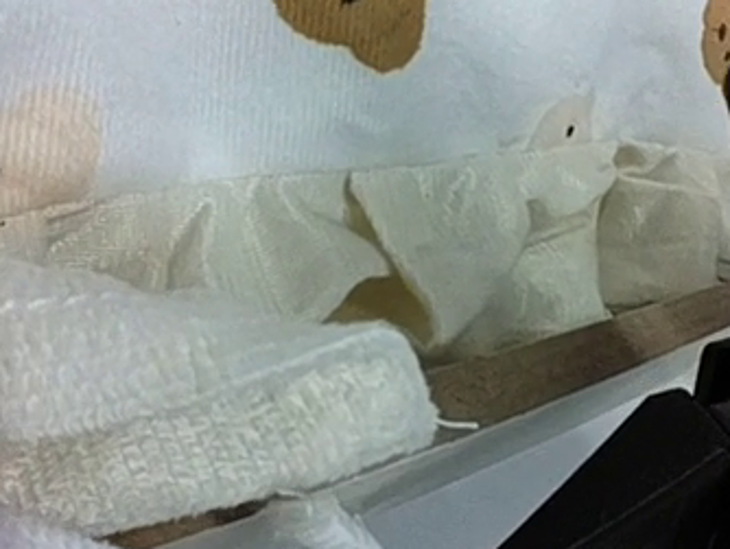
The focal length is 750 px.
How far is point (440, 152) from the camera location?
15.3 cm

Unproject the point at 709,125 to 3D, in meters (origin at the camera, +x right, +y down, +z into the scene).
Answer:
(0.107, -0.048, 0.214)

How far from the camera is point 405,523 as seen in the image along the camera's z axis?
224 mm

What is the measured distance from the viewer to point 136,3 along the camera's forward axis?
10.2cm

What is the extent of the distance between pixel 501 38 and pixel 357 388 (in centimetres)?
9.6

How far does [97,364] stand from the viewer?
0.211ft

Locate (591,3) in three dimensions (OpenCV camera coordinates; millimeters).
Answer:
(53, -65, 164)

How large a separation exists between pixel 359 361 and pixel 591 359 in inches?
3.01

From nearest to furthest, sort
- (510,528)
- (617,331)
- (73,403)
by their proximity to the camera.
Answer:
1. (73,403)
2. (617,331)
3. (510,528)

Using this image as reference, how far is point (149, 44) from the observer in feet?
0.350

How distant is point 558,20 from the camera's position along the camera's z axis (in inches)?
6.23

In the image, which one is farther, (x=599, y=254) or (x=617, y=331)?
(x=599, y=254)

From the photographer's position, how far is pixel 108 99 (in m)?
0.101

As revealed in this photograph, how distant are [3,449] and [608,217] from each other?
0.566 feet

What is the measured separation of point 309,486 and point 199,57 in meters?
0.073

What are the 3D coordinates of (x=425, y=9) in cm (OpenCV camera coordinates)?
(1.1, -5.0, 13.5)

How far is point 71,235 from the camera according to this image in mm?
109

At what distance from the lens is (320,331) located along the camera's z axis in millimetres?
80

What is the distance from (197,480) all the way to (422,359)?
6.9 centimetres

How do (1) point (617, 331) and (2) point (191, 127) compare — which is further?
(1) point (617, 331)

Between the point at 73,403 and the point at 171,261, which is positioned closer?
the point at 73,403

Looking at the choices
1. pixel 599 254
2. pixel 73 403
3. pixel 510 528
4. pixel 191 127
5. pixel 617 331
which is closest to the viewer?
pixel 73 403
